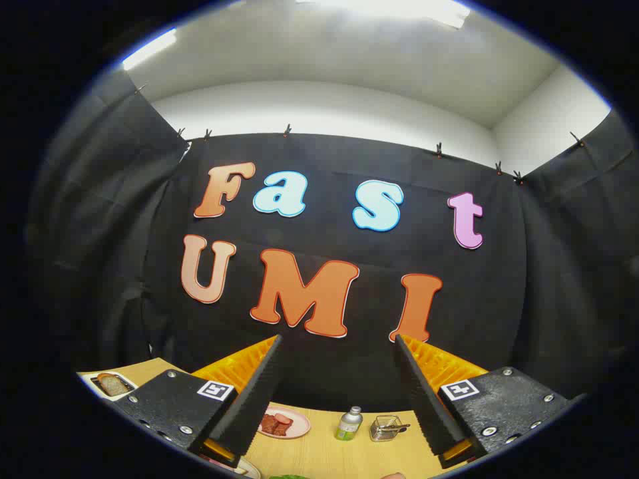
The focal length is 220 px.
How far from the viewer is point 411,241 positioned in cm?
75.2

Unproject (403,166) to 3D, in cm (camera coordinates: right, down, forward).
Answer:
(35.9, -37.5, 86.5)

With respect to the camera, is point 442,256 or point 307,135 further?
point 307,135

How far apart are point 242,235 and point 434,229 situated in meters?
0.767

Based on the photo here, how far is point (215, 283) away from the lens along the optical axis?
827 millimetres

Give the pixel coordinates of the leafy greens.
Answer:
(288, 477)

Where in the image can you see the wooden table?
[323, 452]

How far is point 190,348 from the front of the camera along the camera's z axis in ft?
2.619

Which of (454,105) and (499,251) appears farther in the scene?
(454,105)

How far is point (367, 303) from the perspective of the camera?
705 mm

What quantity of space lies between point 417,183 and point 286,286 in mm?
706

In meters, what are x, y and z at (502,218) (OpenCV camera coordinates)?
(0.797, -0.119, 0.712)

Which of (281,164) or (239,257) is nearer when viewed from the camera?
(239,257)

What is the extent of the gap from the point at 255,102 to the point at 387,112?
1070mm

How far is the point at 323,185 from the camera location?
34.86 inches

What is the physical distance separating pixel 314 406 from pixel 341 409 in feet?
0.355

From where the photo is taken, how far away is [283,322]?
0.733 metres

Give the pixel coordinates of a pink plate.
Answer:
(300, 426)

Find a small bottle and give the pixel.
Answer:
(349,424)

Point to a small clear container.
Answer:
[387, 428]

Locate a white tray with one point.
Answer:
(92, 379)

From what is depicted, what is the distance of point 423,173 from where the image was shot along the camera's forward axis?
0.840 m

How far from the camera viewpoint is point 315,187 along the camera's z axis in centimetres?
88.7
